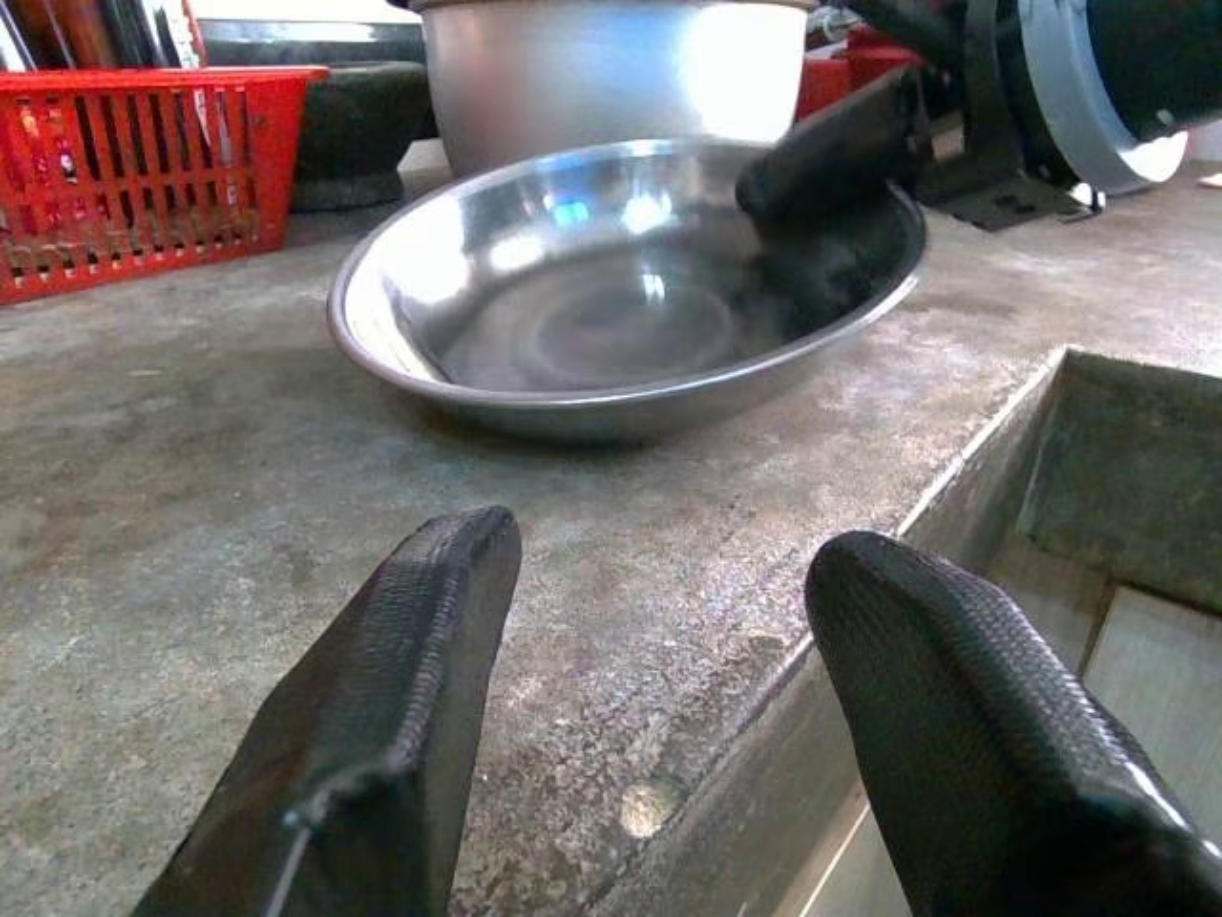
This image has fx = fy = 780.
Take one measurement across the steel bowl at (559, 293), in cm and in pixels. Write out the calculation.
Actual span ≈ 14.3 cm
Edge pixels: (328, 305), (914, 277)
Span in pixels = √((914 − 328)² + (305 − 277)²) = 587 px
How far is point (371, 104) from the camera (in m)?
0.49
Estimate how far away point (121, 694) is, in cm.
12.1
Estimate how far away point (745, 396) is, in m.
0.18
